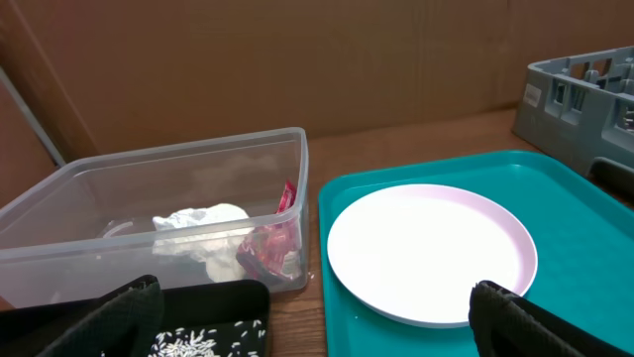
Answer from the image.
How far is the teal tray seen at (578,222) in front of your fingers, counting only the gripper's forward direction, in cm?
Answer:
roughly 20.2 cm
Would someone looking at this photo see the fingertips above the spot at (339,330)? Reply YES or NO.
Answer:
YES
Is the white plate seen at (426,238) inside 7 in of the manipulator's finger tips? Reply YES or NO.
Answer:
NO
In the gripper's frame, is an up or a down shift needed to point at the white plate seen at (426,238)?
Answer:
down
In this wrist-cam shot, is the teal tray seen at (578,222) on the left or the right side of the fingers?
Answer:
right
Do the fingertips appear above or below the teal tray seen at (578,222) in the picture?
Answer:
below
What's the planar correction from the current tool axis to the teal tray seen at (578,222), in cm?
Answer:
right 26.5 cm and down 11.0 cm
